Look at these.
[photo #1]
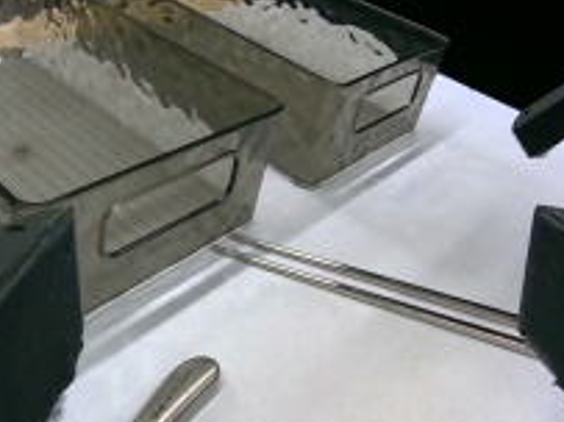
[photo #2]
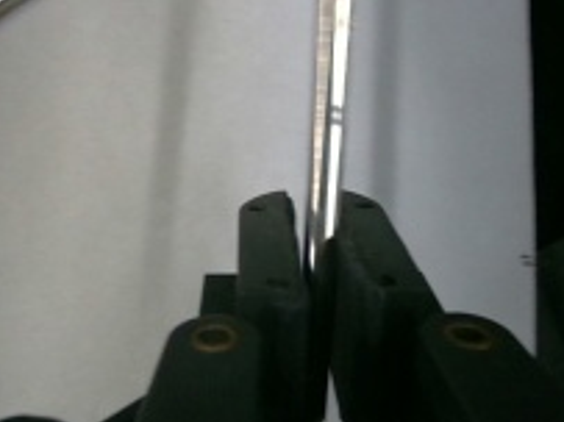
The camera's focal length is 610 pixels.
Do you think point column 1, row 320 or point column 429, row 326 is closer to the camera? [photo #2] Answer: point column 429, row 326
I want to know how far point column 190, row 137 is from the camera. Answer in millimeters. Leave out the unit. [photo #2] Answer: 152
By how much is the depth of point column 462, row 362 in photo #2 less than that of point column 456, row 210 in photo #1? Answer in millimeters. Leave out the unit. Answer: 347
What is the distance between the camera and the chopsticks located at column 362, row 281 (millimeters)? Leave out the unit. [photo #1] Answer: 334
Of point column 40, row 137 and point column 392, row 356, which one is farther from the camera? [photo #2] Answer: point column 40, row 137
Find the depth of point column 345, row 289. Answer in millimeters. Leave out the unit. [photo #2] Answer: 86
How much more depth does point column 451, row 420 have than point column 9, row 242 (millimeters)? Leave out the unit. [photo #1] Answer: 194
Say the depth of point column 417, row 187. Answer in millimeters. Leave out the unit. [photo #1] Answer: 424
